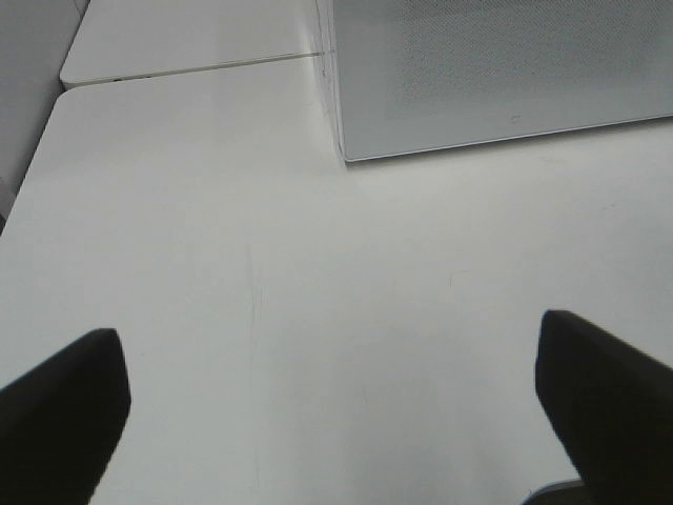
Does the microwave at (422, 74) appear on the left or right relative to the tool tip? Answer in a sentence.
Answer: In this image, the microwave at (422, 74) sits on the gripper's right.
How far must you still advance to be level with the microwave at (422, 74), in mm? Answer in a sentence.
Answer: The forward offset of the microwave at (422, 74) from the gripper's fingertips along the gripper's axis is 379 mm.
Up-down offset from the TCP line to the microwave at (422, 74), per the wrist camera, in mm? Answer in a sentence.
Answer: The end-effector-frame vertical offset from the gripper line to the microwave at (422, 74) comes out to 37 mm up.
